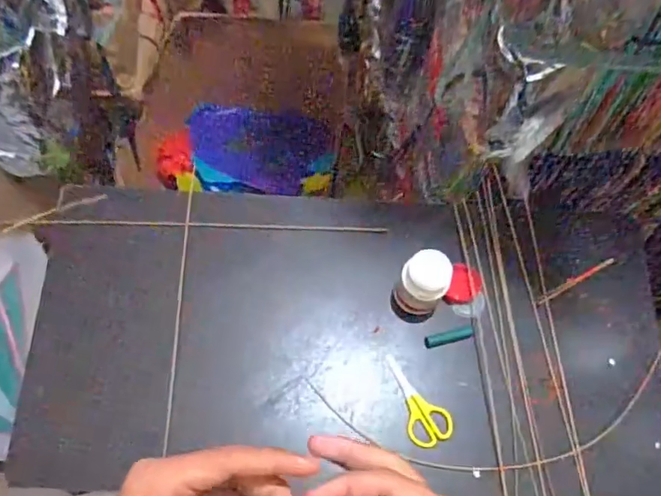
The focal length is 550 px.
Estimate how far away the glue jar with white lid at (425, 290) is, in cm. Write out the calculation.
Endpoints: (438, 250), (405, 321)
True span ~ 9.6 cm
Span in the image = sqrt((438 - 405)**2 + (321 - 250)**2) = 78 px
Depth = focal length * true span / span in the image = 550 * 9.6 / 78 = 67.7 cm
